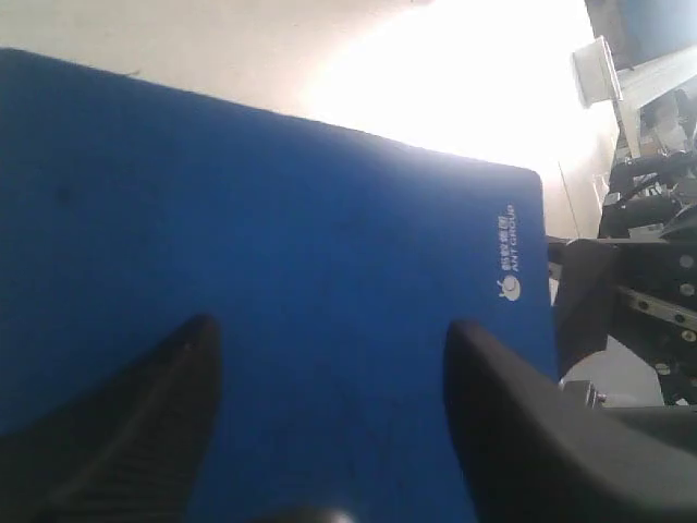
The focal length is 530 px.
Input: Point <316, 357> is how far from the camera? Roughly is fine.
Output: Around 14 cm.
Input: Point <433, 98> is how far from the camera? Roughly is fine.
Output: Around 38 cm.
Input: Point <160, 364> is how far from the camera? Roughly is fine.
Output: Around 9 cm.
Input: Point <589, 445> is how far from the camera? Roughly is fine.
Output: Around 7 cm.
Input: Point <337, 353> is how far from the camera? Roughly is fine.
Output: Around 14 cm.
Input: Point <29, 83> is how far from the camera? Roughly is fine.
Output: Around 12 cm.
